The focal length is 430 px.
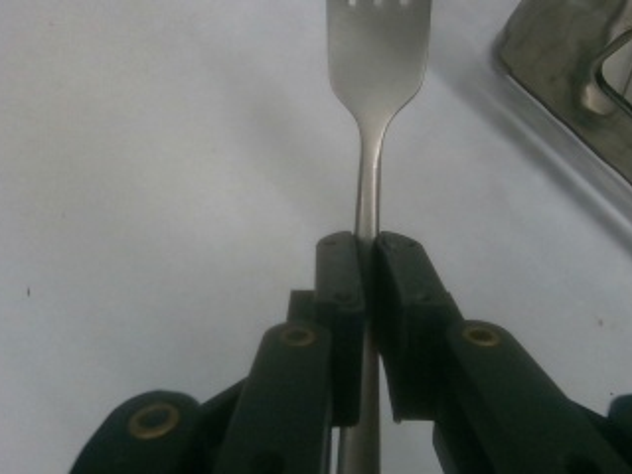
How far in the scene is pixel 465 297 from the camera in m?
0.169

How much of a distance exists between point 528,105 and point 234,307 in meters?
0.146

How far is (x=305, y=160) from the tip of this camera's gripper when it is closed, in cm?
7.6

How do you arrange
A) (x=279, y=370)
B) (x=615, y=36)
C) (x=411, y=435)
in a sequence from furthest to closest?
1. (x=411, y=435)
2. (x=615, y=36)
3. (x=279, y=370)

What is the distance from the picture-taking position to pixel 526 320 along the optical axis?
0.551 feet

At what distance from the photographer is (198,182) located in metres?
0.175

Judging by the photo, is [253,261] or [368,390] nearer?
[368,390]

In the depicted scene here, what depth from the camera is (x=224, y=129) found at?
0.177 m

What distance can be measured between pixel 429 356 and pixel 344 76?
0.085 metres

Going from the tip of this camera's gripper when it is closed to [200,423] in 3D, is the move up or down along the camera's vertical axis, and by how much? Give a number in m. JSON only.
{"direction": "down", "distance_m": 0.017}

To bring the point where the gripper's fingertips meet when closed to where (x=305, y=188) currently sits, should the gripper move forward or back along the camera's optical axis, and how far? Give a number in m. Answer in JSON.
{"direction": "forward", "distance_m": 0.062}

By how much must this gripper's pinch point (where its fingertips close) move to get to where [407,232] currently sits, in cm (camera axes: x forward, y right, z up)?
(6.0, 2.5, 1.1)

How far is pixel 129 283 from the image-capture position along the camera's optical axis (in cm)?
17.2

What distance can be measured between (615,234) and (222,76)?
174 millimetres

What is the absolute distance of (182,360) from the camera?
169 mm

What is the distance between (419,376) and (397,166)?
0.114 m

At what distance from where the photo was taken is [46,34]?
18.2 centimetres

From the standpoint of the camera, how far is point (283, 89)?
178mm

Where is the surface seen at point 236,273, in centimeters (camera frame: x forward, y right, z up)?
(17.2, -3.2, -1.5)

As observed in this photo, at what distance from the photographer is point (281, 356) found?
67mm

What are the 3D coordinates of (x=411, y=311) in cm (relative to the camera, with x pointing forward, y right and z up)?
(7.5, 1.7, -1.3)

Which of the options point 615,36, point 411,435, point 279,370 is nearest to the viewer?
point 279,370

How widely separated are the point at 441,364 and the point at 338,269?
1.07 inches

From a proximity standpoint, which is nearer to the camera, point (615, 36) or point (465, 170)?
point (615, 36)

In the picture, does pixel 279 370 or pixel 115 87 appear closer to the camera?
pixel 279 370

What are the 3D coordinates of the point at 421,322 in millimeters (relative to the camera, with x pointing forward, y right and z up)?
(74, 18, -15)
